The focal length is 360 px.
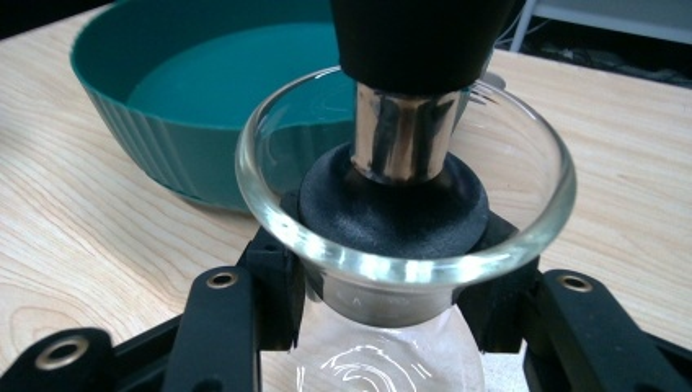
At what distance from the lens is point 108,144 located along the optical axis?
11.71 inches

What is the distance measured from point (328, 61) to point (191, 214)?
0.188m

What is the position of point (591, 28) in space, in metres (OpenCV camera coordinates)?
(1.290, -0.875, 1.843)

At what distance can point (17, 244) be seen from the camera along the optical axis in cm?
22.7

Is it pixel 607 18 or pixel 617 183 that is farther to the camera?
pixel 607 18

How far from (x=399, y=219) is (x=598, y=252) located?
8.37 inches

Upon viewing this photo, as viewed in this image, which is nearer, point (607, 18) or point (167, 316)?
point (167, 316)

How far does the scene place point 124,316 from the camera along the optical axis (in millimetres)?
193

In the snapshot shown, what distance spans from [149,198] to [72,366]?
0.227m

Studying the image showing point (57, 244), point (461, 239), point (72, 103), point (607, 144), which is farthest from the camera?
point (72, 103)

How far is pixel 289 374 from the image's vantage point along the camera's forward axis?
6.74 inches

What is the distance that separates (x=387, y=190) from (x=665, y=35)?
6.054ft

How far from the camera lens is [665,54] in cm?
165.7

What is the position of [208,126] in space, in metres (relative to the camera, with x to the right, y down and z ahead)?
(-0.061, -0.031, 0.158)

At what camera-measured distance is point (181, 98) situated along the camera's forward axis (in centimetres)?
29.0

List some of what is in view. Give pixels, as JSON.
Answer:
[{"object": "black stopper", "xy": [408, 41]}]

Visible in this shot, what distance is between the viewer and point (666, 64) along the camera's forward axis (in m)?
1.611

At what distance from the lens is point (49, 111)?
33.4 cm
